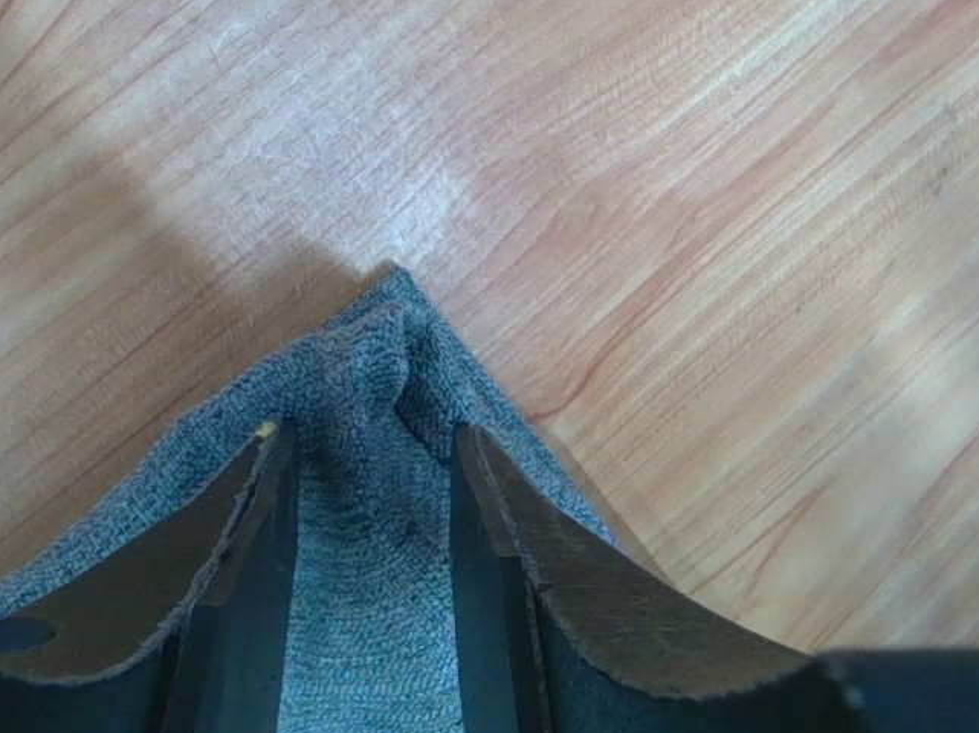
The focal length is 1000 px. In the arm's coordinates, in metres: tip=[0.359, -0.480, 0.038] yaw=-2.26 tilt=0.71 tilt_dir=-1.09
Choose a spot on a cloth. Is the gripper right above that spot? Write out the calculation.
Cloth: at (374, 381)
Where the gripper would land: (344, 417)
Offset right in the image ~ 0.006 m
Offset up in the image ~ 0.006 m
Image right, in the arm's axes = (cos(yaw), sin(yaw)) = (cos(-2.26), sin(-2.26)) = (-0.636, -0.772)
Image up, in the arm's axes = (-sin(yaw), cos(yaw)) = (0.772, -0.636)
Move = offset right * image right + offset up * image up = 0.006 * (-0.636, -0.772) + 0.006 * (0.772, -0.636) = (0.001, -0.008) m
New position = tip + move = (0.359, -0.480) + (0.001, -0.008) = (0.360, -0.488) m
Length of the move = sqrt(0.001**2 + (-0.008)**2) = 0.008 m
Lined up (within 0.02 m)? 0.008 < 0.02, so yes
